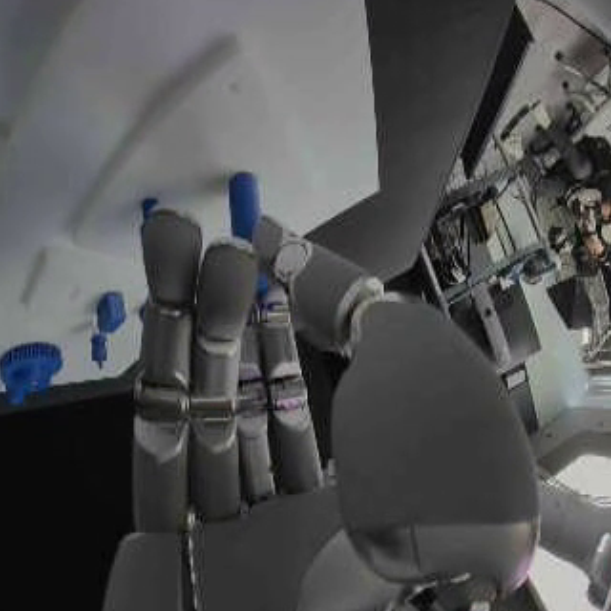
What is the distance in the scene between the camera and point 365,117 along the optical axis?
0.462 feet

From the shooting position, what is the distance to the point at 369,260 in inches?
16.37

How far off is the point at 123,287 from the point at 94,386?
27.9 cm

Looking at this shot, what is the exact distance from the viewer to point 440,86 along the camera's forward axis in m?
0.14

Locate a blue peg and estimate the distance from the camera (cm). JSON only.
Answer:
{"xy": [243, 201], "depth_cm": 12.7}

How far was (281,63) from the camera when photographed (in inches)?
3.70

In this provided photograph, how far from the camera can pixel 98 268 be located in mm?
135

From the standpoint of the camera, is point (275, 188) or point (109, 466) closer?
point (275, 188)

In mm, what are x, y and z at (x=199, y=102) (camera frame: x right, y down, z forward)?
(-44, -68, 91)

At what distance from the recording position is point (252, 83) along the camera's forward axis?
0.10 metres

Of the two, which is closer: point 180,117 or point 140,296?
point 180,117

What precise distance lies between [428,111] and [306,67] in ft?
0.35

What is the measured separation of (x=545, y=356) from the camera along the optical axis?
237.4cm

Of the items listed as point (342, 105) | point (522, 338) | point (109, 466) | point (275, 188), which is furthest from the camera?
point (522, 338)

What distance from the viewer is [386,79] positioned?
12.3cm

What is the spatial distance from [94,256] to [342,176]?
0.17m

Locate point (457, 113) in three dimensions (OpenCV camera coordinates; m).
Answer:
(0.116, -0.125, 0.163)

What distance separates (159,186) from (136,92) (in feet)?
0.14
